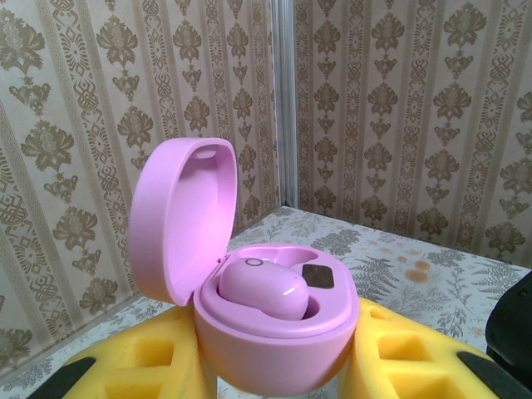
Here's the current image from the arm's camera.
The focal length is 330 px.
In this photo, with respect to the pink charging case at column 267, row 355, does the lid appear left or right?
Left.
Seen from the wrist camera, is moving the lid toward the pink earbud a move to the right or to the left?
Right.
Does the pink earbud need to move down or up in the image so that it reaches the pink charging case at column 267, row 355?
Down.
